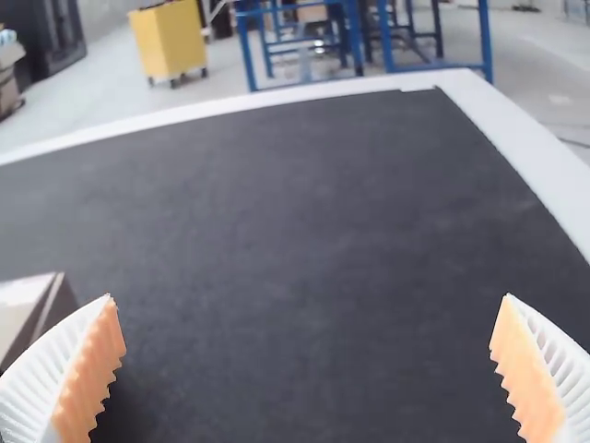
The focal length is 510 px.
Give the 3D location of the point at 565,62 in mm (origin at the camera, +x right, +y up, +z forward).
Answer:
(2497, 1614, 3931)

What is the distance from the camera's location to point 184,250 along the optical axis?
0.529m

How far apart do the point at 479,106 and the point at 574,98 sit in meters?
2.908

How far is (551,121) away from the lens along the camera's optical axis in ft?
8.978

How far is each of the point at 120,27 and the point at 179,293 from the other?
23.454ft

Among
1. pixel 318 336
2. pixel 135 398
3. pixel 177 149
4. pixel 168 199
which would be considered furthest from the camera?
pixel 177 149

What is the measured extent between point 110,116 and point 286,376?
365.1 cm

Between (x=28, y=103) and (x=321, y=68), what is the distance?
3666 mm

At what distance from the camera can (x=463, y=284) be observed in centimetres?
40.9

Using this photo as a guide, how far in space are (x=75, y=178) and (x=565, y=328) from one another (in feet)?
2.541

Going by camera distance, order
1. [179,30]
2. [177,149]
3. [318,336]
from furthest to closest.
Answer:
1. [179,30]
2. [177,149]
3. [318,336]

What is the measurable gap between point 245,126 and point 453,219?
47.3cm

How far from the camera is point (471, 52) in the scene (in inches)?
151.12

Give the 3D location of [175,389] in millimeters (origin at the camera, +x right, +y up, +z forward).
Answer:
(-95, -117, 355)

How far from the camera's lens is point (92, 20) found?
19.804 ft

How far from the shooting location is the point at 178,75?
392.2cm

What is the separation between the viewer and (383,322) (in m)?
0.388

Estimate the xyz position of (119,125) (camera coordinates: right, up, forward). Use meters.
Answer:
(-0.407, 0.237, 1.047)

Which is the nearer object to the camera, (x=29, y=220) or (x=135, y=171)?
(x=29, y=220)

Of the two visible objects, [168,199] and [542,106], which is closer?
[168,199]

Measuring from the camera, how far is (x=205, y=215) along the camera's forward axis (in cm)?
59.3

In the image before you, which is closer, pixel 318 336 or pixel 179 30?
pixel 318 336

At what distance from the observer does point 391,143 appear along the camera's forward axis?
2.297 feet
